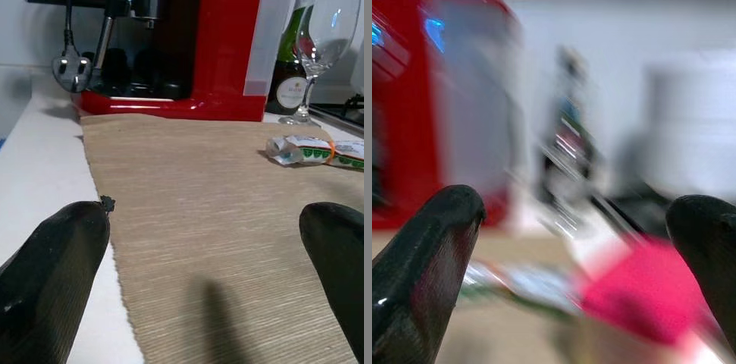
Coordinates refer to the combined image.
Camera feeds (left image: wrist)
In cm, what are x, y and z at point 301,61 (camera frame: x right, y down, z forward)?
(18.3, -18.4, 47.2)

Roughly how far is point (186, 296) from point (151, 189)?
0.363 feet

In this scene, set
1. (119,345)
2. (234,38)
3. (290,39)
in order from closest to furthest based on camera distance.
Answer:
(119,345)
(234,38)
(290,39)

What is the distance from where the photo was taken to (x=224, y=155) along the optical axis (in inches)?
13.04

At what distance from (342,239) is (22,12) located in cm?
56.1

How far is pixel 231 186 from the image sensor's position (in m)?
0.27

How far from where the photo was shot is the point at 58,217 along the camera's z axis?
0.08m

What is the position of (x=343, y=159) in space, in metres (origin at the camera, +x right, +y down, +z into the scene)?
(0.173, -0.024, 0.330)

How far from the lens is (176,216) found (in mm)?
213

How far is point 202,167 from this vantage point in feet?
0.97

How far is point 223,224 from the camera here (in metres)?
0.21

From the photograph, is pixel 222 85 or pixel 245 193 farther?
pixel 222 85

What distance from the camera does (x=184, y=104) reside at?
382 millimetres

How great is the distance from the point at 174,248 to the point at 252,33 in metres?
0.30

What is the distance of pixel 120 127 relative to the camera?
0.35 metres

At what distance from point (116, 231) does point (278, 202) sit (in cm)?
13.1

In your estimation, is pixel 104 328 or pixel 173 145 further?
pixel 173 145
